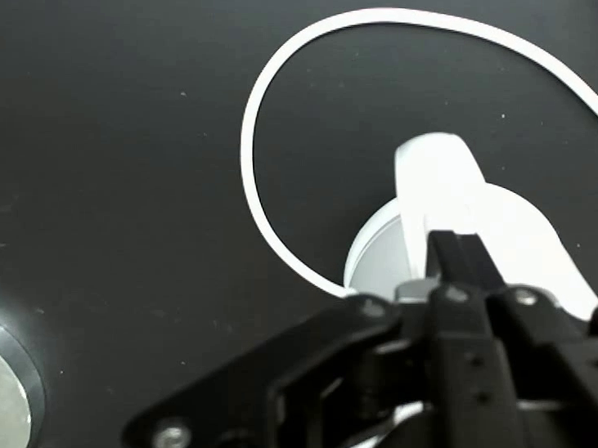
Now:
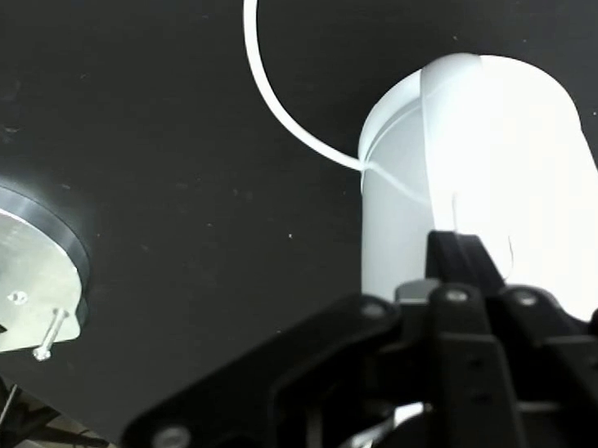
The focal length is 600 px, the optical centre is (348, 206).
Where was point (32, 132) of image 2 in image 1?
[20, 247]
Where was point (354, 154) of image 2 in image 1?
[339, 282]
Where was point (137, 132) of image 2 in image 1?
[124, 251]
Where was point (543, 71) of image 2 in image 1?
[522, 197]
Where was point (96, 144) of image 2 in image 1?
[80, 263]
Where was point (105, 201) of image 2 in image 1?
[78, 330]
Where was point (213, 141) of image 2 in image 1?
[198, 263]
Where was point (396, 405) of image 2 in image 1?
moved
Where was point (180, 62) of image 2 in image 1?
[177, 178]
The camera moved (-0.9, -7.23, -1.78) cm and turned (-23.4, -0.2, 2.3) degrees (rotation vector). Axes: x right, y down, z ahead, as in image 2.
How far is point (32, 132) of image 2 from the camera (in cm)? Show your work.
In image 1: (20, 247)
Lens distortion: small
Corrected for the turn = (20, 247) rotated by (23.4, 0.2, -2.3) degrees = (2, 8)
Parallax in y = 8 - 132 = -124 px
Pixels from centre = 8 - 206 = -198 px
Depth = (focal length * move down - pixels from centre * move ahead) / parallax = (600 * (-7.23) - (-198) * (-1.78)) / (-124) = (-4338 - 352.44) / (-124) = -4690.44 / (-124) = 37.8 cm
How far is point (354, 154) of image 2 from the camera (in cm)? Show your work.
In image 1: (339, 282)
Lens distortion: small
Corrected for the turn = (339, 282) rotated by (23.4, 0.2, -2.3) degrees = (339, 32)
Parallax in y = 32 - 154 = -122 px
Pixels from centre = 32 - 206 = -174 px
Depth = (focal length * move down - pixels from centre * move ahead) / parallax = (600 * (-7.23) - (-174) * (-1.78)) / (-122) = (-4338 - 309.72) / (-122) = -4647.72 / (-122) = 38.1 cm
